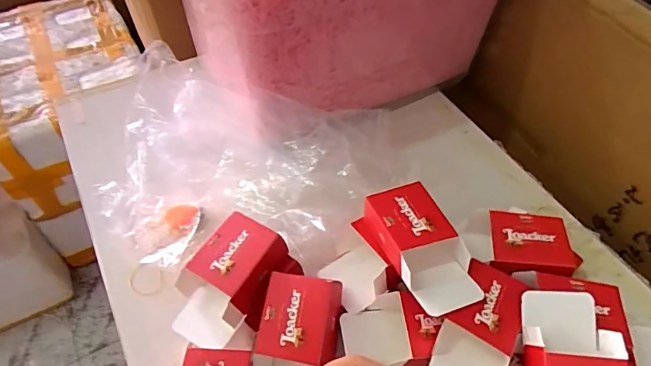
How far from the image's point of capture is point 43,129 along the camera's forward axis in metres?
1.063

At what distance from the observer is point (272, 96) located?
711 mm

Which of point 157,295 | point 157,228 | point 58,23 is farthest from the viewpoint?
point 58,23

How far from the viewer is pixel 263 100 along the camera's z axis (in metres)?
0.721

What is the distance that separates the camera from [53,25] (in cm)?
127.6

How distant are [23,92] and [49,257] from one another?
481mm

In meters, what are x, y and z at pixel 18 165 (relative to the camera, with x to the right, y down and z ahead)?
(-0.722, -0.041, 1.101)

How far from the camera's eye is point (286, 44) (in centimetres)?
65.8

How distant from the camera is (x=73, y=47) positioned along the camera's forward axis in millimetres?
1248

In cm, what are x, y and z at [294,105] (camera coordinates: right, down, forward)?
(-4.7, -12.0, 71.8)

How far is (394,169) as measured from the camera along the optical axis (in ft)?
2.434

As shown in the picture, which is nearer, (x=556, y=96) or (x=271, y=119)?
(x=271, y=119)

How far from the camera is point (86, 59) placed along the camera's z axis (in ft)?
3.865

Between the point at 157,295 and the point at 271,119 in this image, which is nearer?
the point at 157,295

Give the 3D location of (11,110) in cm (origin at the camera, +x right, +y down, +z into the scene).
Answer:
(-73.8, -17.1, 109.9)

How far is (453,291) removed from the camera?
0.546 m

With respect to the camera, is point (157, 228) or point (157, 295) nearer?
point (157, 295)

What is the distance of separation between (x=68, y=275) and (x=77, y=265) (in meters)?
0.038

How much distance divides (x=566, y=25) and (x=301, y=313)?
0.660 m

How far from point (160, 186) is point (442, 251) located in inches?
18.25

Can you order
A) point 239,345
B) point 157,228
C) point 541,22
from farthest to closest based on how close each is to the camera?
point 541,22 → point 157,228 → point 239,345

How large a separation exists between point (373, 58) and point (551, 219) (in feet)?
1.185

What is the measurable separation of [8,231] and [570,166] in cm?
137.7
